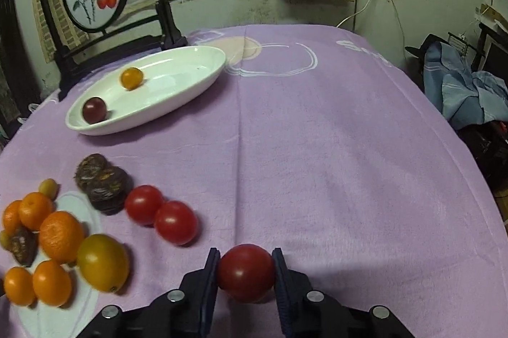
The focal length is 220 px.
If the photo is rotated 180 degrees, on which side of the cherry tomato seen at 245,270 does the small orange seen at 62,235 appear, left or right?
right
If a detector's box for the small orange seen at 62,235 landed squarely on the cherry tomato seen at 245,270, is the box displaced to the left or right of where it belongs?
right
